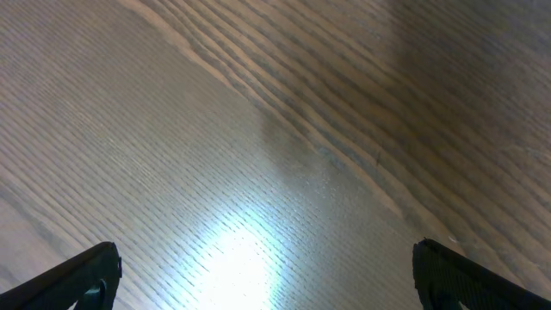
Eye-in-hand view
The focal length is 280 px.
What's the camera depth reading for pixel (507, 187)? -> about 7.5 in
Along the viewing direction, how far away is pixel (424, 57)? -> about 7.7 in
So how far away from us is pixel (29, 35) in this picture? -> about 9.0 in
